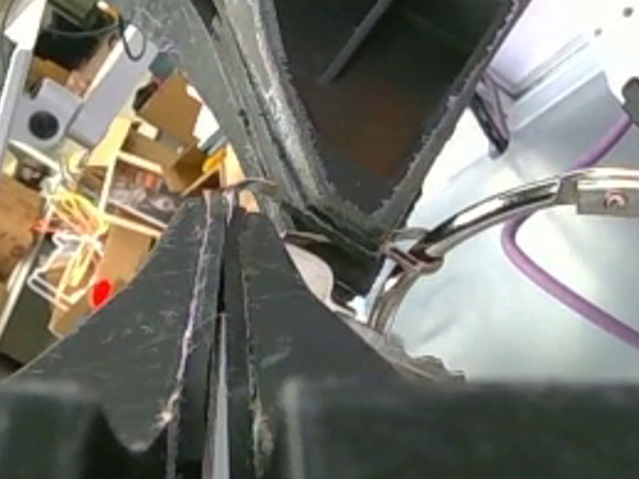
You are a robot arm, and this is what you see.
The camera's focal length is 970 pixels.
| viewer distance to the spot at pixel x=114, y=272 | 134.1 in |
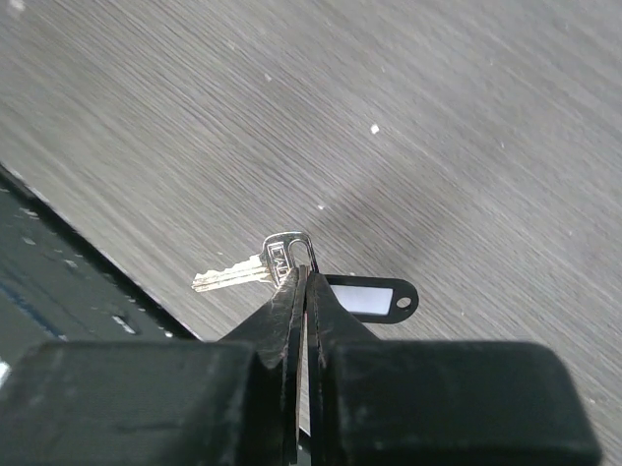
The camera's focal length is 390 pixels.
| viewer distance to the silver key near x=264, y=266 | 5.9 in |
